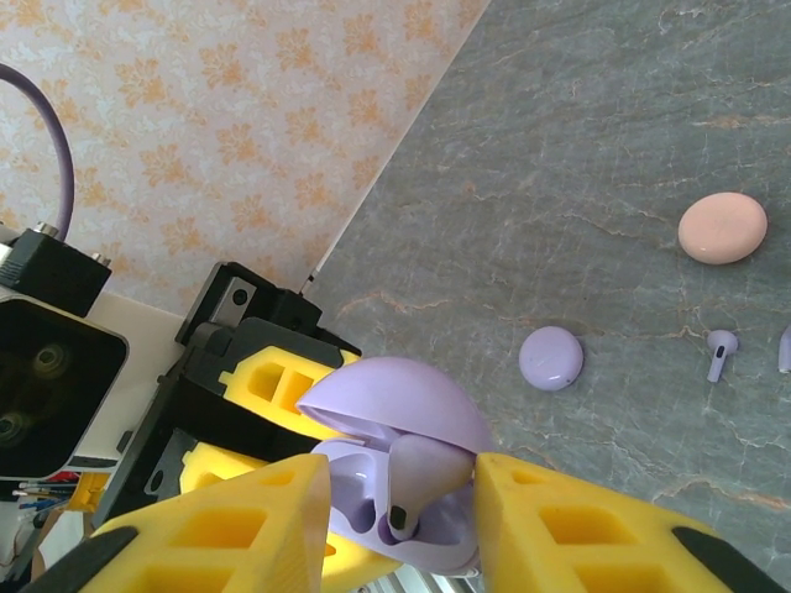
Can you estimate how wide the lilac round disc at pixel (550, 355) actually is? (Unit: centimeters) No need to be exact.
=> 5 centimeters
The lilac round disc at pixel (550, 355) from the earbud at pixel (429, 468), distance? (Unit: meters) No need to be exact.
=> 0.29 meters
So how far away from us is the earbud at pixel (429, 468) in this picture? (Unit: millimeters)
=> 94 millimeters
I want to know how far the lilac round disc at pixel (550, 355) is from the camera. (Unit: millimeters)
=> 361 millimeters
